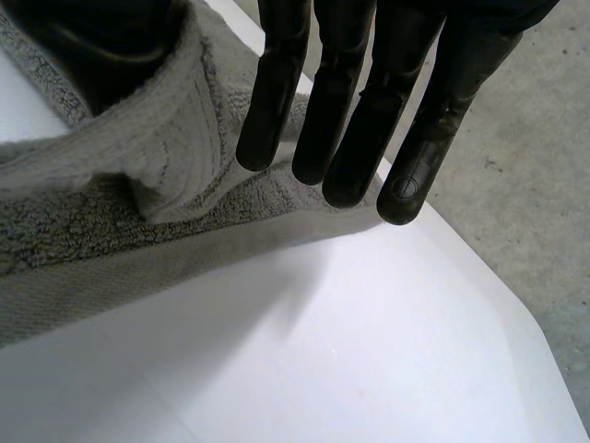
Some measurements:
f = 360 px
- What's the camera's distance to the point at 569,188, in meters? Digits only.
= 0.517
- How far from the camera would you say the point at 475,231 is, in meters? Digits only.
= 0.580
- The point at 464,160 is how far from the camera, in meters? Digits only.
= 0.556
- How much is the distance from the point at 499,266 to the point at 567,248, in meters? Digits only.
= 0.095
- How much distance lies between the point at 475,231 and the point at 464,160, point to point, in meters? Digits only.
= 0.117
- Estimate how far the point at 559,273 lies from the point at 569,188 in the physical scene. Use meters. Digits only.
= 0.133
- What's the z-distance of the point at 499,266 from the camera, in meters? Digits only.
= 0.582
